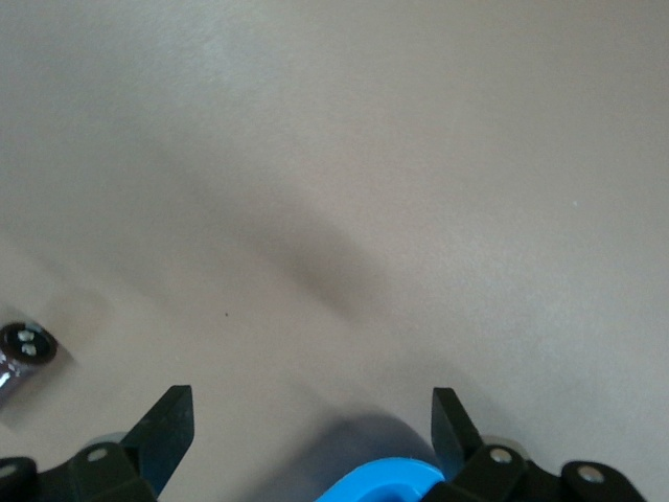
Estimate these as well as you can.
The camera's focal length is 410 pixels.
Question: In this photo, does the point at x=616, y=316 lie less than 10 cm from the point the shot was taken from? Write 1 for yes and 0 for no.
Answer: 0

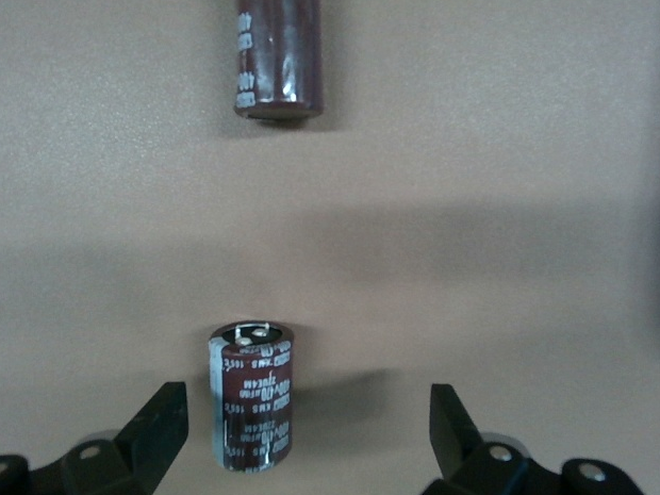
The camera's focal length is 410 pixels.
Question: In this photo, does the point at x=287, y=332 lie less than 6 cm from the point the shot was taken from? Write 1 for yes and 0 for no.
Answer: 0

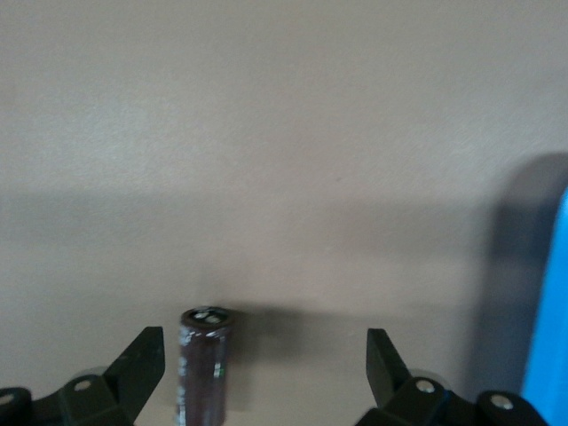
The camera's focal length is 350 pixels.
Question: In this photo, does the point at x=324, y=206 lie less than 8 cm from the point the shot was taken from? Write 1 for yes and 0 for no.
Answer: 0

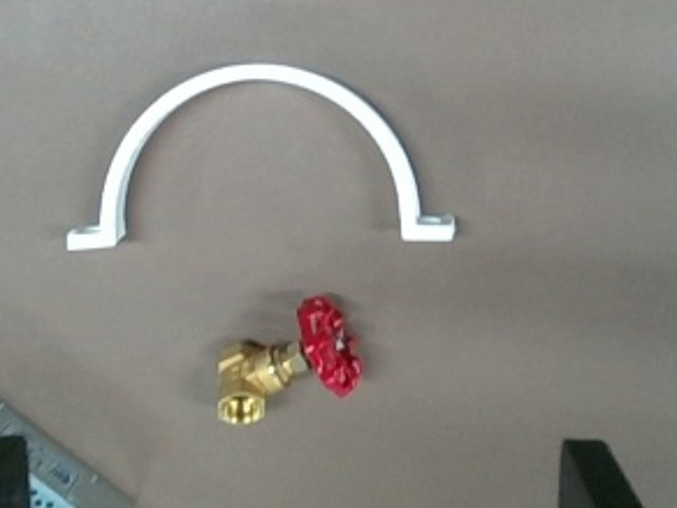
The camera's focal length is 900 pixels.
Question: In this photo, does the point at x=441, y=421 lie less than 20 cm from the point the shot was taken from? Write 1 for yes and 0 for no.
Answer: 0

